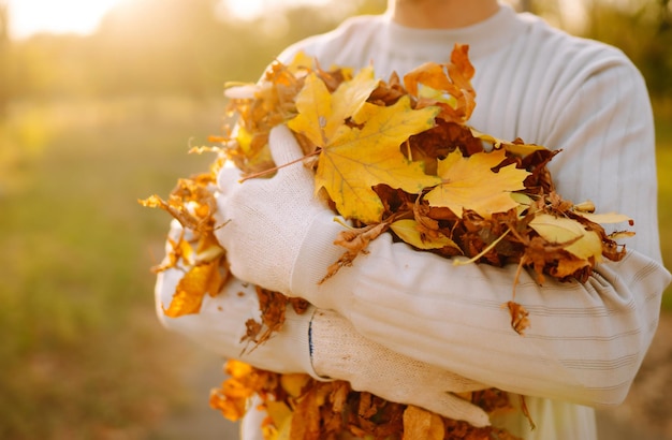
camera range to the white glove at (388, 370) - 38.0 inches
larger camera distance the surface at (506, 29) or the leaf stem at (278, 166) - the surface at (506, 29)
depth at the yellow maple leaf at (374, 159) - 36.5 inches
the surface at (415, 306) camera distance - 35.4 inches
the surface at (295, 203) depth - 37.5 inches
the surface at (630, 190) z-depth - 38.1 inches
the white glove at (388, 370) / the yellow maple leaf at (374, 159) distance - 8.6 inches
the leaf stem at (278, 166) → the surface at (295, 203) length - 1.6 inches
